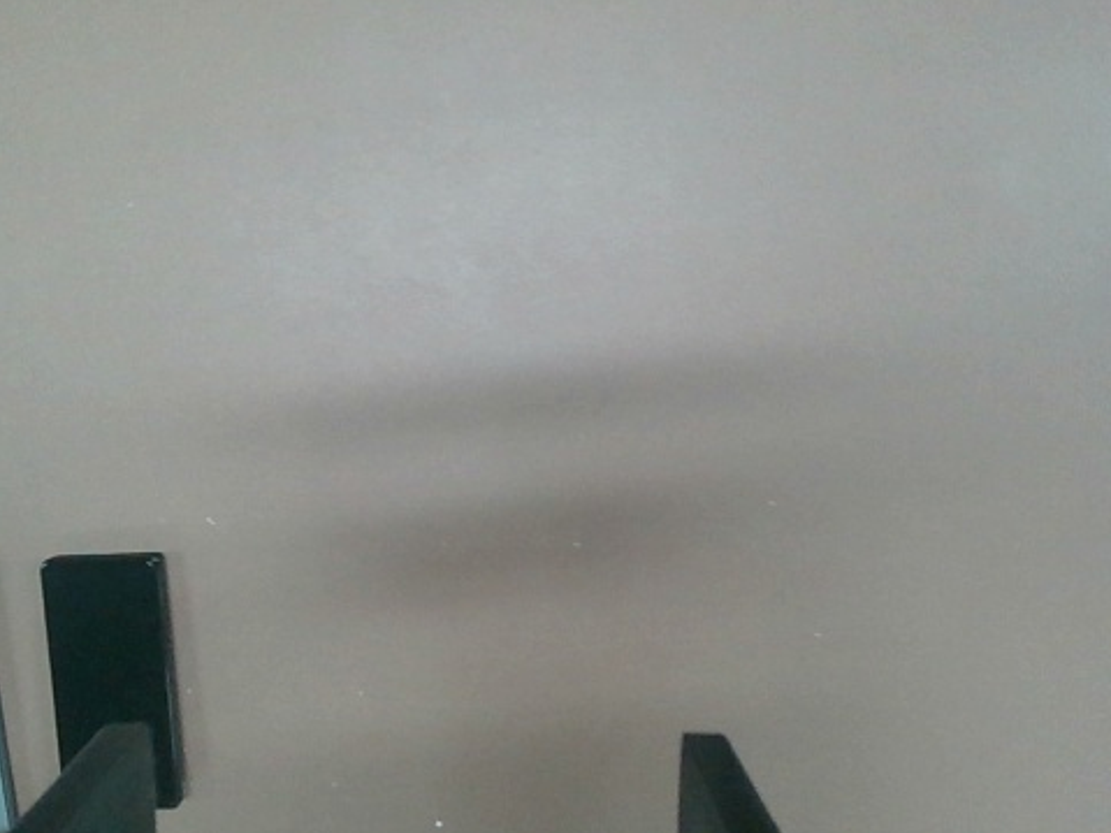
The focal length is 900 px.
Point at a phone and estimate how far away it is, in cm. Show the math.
Location: (105, 602)
Endpoints: (54, 687), (174, 675)
Apparent size = sqrt((174 - 54)**2 + (687 - 675)**2) = 121 px
True size ~ 7.4 cm
Depth = focal length * true size / apparent size = 900 * 7.4 / 121 = 55.0 cm
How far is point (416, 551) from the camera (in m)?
0.529
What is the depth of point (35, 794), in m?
0.555
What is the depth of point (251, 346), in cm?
51.3
